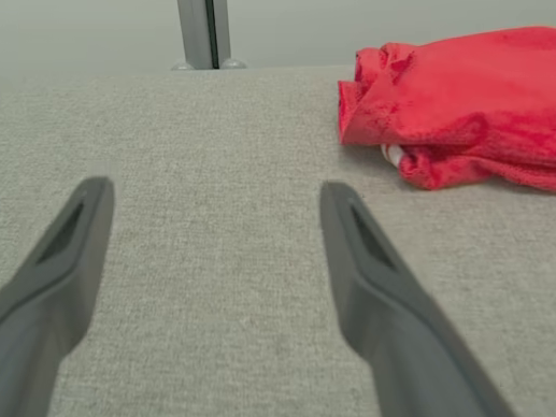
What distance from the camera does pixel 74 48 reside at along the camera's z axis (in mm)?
679

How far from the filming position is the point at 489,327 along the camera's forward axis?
207 mm

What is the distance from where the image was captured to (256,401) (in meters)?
0.184

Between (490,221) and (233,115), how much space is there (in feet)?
0.540

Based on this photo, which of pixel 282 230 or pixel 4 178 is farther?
pixel 4 178

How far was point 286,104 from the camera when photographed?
1.141 ft

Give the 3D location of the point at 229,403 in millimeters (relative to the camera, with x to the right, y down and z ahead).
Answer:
(-17, 66, 183)

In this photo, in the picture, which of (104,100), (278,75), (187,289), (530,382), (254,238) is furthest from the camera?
(278,75)

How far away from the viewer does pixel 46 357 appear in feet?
0.238

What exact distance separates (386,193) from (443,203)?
2.6 centimetres

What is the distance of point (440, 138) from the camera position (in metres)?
0.256

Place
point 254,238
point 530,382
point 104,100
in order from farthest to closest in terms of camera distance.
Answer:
point 104,100
point 254,238
point 530,382

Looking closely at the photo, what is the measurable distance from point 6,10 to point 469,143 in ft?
2.093

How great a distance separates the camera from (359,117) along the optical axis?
26.0cm

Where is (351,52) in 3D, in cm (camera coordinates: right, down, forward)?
(9.4, -20.4, 68.0)

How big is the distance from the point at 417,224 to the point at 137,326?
13.2cm

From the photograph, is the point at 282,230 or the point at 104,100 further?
the point at 104,100

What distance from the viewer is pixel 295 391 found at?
18.7cm

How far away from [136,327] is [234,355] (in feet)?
0.135

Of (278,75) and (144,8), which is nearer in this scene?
(278,75)

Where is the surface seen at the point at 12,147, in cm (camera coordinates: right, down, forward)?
(-16.5, -3.8, 30.8)

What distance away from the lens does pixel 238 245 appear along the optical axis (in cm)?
23.7

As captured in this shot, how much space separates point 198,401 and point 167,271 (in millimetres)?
61
